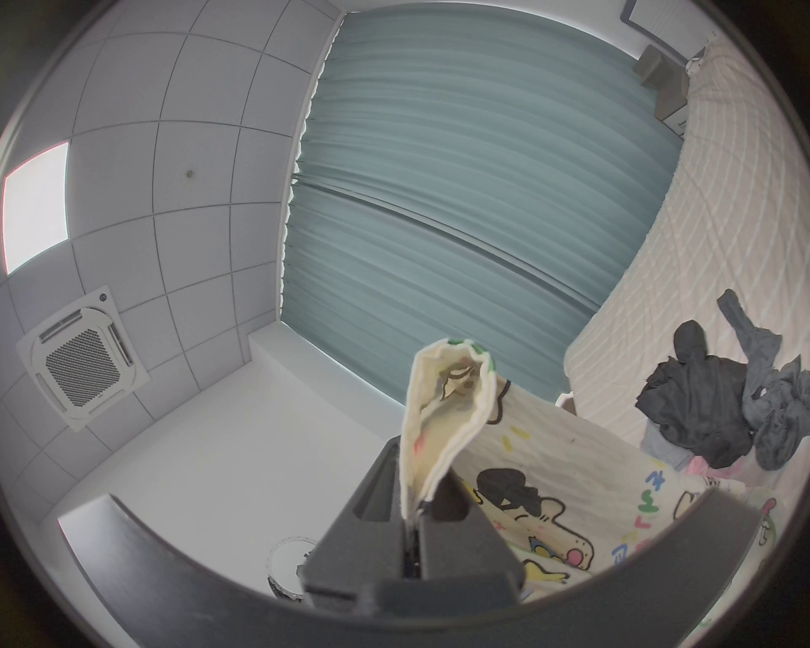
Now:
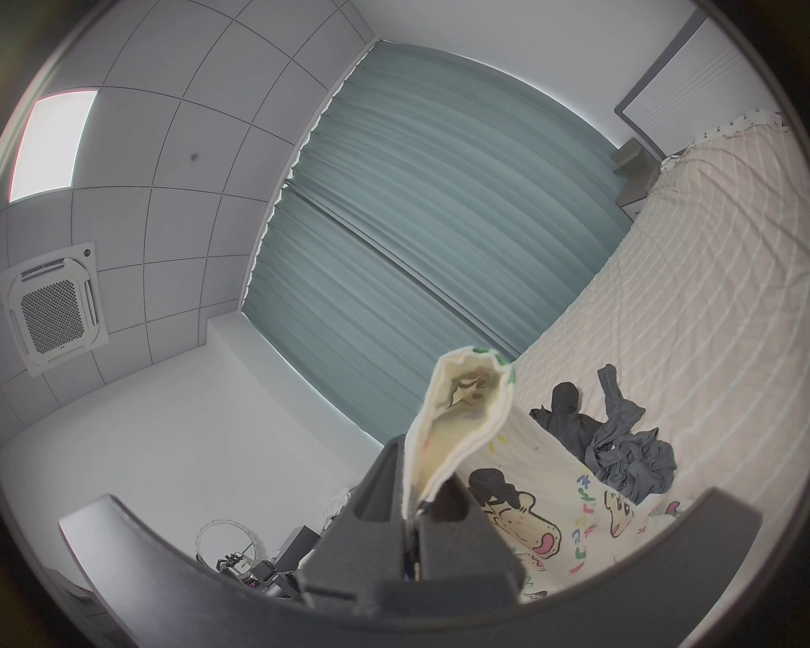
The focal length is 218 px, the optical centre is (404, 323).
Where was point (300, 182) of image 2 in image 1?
[309, 172]
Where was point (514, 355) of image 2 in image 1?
[592, 307]
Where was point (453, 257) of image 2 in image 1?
[499, 206]
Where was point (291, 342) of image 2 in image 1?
[337, 341]
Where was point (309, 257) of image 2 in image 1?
[337, 247]
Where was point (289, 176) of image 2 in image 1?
[295, 170]
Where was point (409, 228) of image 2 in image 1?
[440, 184]
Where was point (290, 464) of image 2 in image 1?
[357, 468]
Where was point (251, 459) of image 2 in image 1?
[316, 469]
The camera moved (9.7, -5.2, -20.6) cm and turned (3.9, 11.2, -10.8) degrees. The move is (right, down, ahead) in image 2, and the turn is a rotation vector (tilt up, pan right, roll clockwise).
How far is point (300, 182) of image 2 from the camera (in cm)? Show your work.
In image 1: (309, 172)
Lens distortion: too large to triangulate
Depth by eye: about 167.7 cm
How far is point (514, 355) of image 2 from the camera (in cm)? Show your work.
In image 1: (592, 307)
Lens distortion: too large to triangulate
Depth by eye: about 149.3 cm
